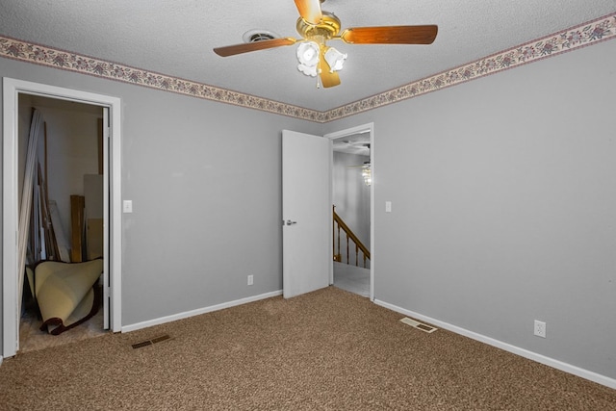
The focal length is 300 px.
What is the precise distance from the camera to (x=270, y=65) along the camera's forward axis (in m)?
2.66

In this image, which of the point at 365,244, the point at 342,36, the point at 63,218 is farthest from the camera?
the point at 365,244

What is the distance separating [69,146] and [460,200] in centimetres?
505

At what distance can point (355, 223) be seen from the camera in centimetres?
749

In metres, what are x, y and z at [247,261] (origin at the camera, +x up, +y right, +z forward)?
(-0.66, -0.71, 3.53)

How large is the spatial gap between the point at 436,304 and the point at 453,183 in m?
1.19

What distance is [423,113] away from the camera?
301 centimetres

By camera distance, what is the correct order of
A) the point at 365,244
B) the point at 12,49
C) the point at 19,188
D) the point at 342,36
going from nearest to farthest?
1. the point at 342,36
2. the point at 12,49
3. the point at 19,188
4. the point at 365,244

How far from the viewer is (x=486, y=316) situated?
256 cm

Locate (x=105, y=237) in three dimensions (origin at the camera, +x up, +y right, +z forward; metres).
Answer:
(-0.29, -1.86, 2.74)

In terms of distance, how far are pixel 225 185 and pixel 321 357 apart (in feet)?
6.64

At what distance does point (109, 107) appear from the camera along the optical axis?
2691 mm

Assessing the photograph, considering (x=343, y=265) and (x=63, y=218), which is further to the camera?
(x=343, y=265)

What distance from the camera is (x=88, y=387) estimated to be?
195cm

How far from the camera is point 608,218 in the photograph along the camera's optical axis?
1976 millimetres

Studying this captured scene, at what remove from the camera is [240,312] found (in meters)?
3.22

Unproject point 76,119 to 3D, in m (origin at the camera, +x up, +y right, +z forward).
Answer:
(1.23, -3.31, 4.26)

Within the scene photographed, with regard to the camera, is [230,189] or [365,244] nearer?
[230,189]

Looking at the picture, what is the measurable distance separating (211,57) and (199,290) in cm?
228

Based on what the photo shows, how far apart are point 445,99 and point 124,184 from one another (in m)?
3.10

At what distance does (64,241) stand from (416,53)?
15.5 feet

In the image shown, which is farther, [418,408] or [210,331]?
[210,331]

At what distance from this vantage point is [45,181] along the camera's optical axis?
13.0 feet
